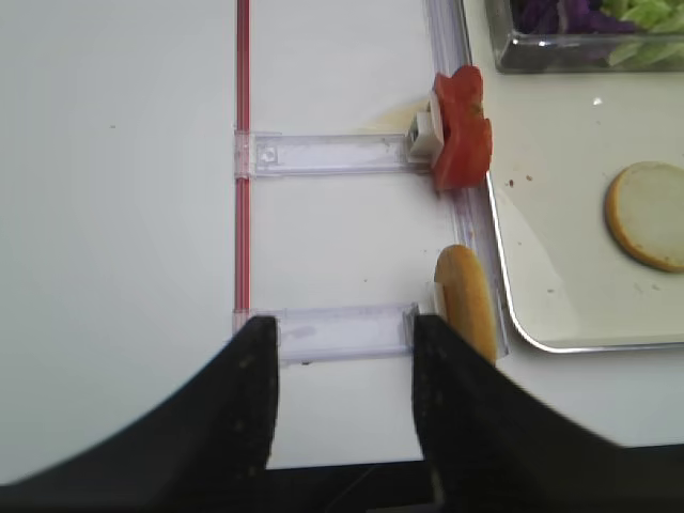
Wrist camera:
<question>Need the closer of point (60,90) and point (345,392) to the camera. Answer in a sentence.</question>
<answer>Point (345,392) is in front.</answer>
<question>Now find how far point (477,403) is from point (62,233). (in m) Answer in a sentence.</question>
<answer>I'd say 0.372 meters.</answer>
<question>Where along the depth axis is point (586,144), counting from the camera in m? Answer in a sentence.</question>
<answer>Point (586,144) sits about 0.425 meters away.</answer>
